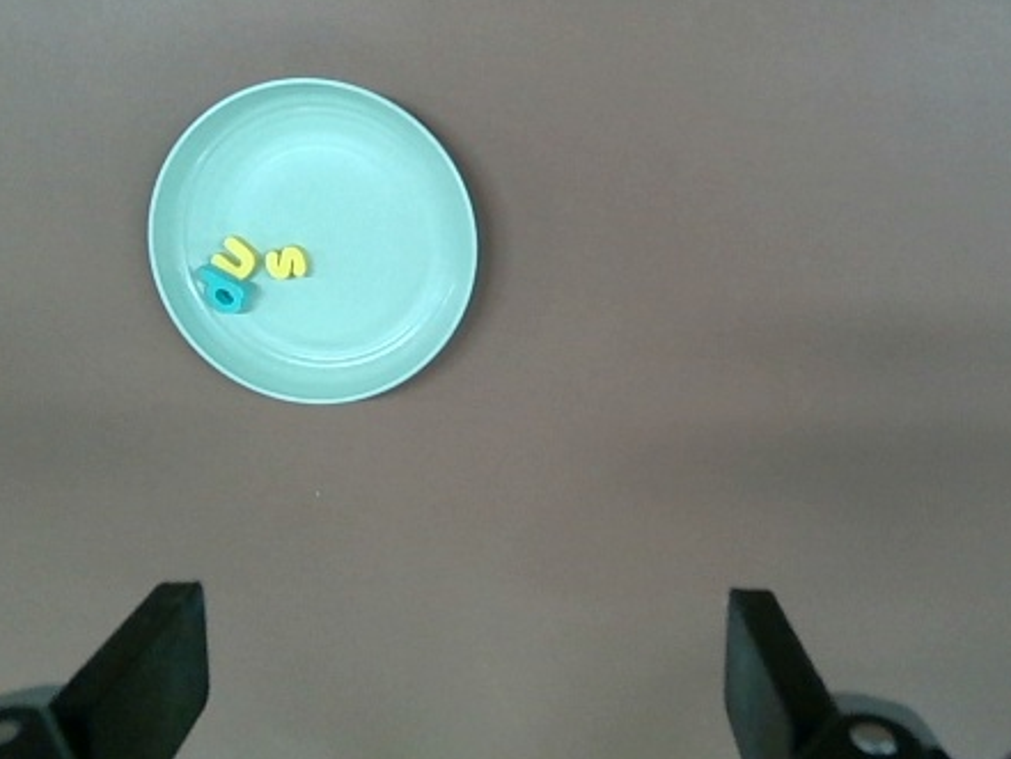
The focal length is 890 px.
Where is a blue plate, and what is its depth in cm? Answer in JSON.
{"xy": [315, 166], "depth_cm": 54.6}
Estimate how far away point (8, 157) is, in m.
0.551
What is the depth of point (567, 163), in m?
0.550
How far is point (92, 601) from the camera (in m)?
0.612
